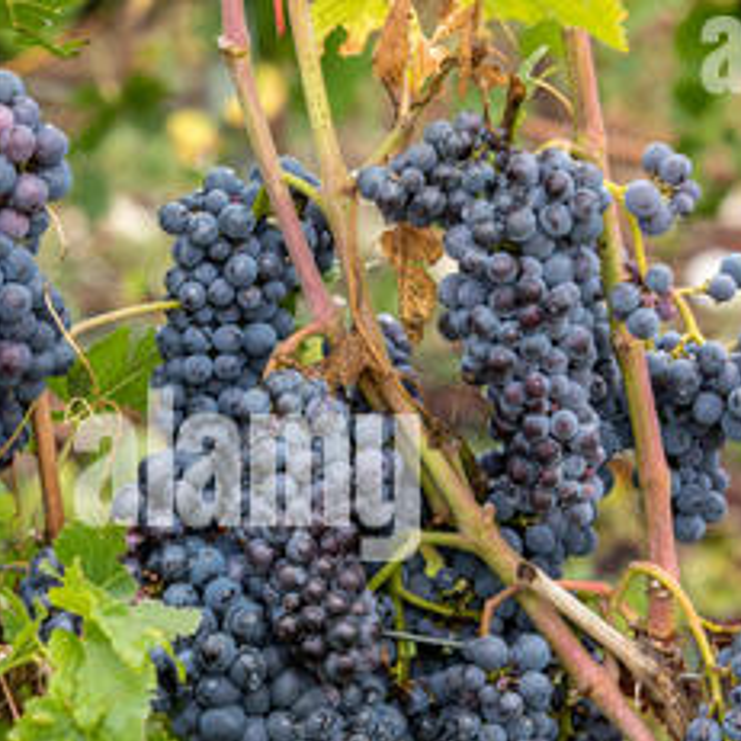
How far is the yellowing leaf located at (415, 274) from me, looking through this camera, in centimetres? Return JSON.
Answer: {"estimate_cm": 85.3}
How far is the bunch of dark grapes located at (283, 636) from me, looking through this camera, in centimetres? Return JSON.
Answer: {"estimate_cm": 81.7}
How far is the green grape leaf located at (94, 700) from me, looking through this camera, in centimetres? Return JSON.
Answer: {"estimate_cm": 76.9}
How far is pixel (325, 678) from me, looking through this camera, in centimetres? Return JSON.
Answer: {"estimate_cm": 82.7}
